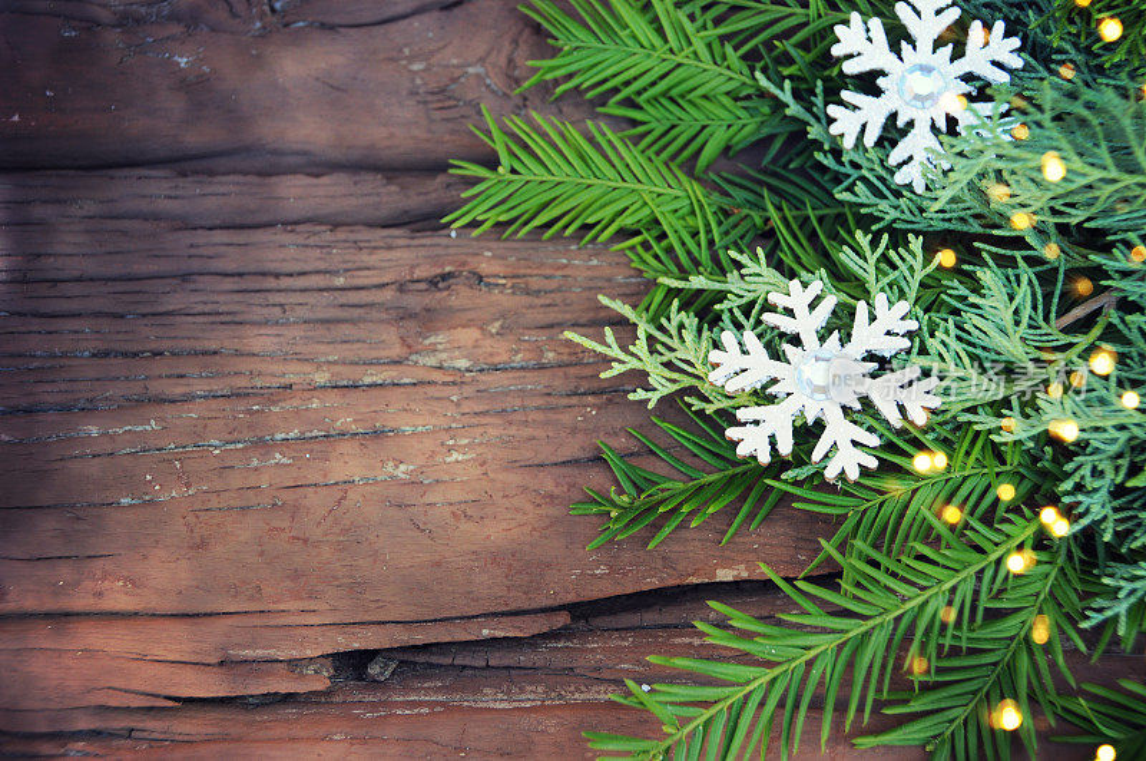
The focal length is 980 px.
**0.95 inches: is the small snowflake ornament at (822, 380) wider than that?**
Yes

**Estimate the camera's range to the small snowflake ornament at (822, 380). Use a full sentence.**
From the viewpoint of this photo, the small snowflake ornament at (822, 380) is 7.2 inches away.

